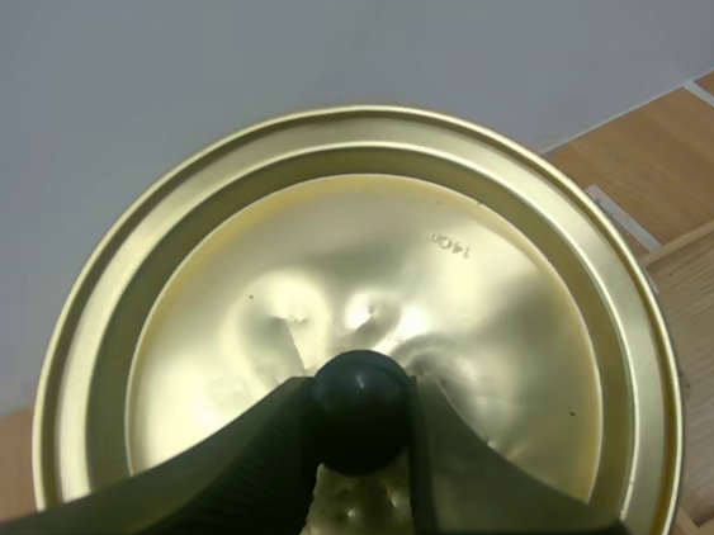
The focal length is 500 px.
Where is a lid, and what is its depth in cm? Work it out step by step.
Position in the image: (398, 232)
Edge pixels: (72, 293), (671, 350)
Span in pixels = √((671 − 72)² + (350 − 293)²) = 602 px
Actual span ≈ 16.4 cm
Distance = focal length × actual span ÷ span in pixels = 500 × 16.4 ÷ 602 = 13.6 cm
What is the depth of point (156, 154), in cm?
28.6
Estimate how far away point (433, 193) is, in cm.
14.9
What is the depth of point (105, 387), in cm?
13.7
